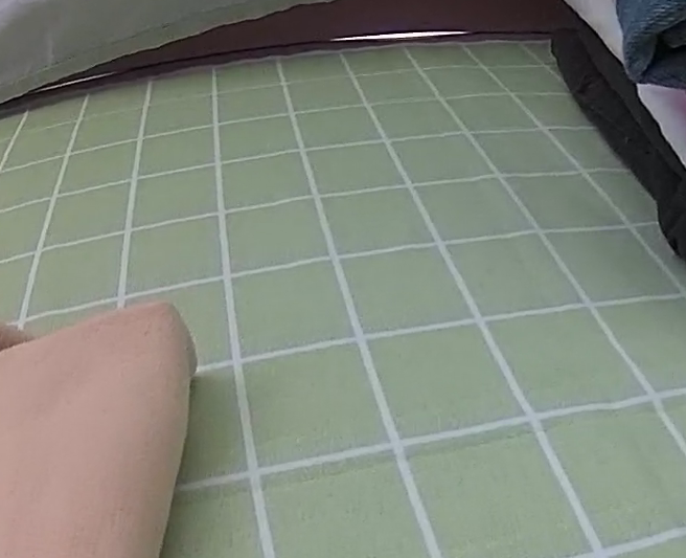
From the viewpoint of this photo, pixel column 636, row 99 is 32.1 cm away.
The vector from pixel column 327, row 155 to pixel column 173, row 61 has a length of 18.5 cm.
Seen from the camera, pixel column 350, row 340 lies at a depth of 24.0 cm.
